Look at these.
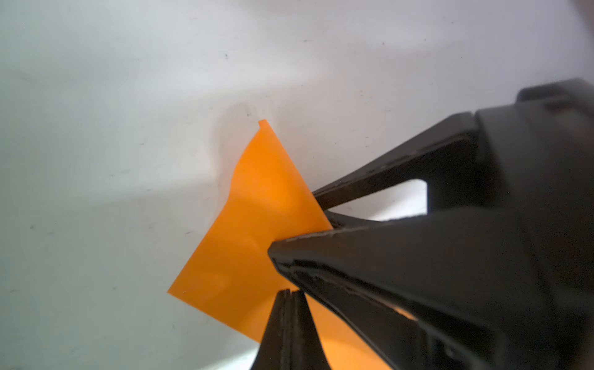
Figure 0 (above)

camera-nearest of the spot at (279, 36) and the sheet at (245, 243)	The sheet at (245, 243)
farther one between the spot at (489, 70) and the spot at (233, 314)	The spot at (489, 70)
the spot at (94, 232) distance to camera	3.5 inches
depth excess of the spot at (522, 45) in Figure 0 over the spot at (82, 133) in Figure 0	3.6 inches
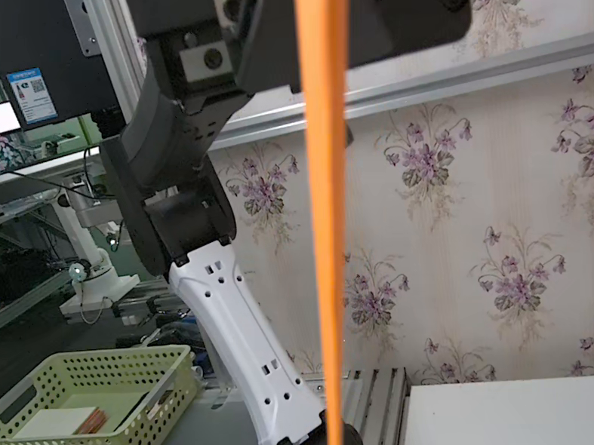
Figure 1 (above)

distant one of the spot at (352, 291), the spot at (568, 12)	The spot at (352, 291)
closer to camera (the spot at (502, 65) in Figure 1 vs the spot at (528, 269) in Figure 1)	The spot at (502, 65) in Figure 1
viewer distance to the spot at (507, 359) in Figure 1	28.8 inches
